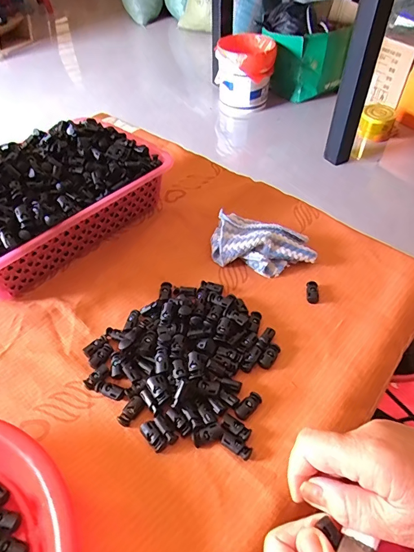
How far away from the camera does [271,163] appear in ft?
6.169

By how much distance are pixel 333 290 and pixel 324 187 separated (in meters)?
1.423

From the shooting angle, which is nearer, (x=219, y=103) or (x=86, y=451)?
(x=86, y=451)

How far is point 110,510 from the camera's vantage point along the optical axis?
11.98 inches

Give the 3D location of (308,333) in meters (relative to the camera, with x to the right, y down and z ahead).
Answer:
(0.110, 0.063, 0.419)

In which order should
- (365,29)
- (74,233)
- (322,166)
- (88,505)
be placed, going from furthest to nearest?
(322,166) > (365,29) > (74,233) > (88,505)

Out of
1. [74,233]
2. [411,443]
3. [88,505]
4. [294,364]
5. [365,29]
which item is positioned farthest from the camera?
[365,29]

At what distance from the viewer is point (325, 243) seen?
507mm

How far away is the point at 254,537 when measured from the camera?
0.292 meters

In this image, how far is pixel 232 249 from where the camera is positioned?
47.3cm

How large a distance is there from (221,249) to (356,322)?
0.577ft

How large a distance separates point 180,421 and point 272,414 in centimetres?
8.5

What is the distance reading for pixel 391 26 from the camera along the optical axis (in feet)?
5.256

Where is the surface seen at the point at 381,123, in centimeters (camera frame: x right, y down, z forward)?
(71.4, -62.6, 158.7)

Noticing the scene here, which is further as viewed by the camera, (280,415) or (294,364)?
(294,364)

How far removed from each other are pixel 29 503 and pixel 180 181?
18.36 inches

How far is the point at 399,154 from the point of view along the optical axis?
5.558ft

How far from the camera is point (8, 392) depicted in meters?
0.379

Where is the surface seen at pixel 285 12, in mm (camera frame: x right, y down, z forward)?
(325, -1096, 1607)

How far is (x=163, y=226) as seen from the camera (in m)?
0.537

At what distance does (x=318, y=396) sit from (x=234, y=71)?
63.15 inches

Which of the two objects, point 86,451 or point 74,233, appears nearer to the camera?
point 86,451

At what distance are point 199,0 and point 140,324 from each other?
243.8cm
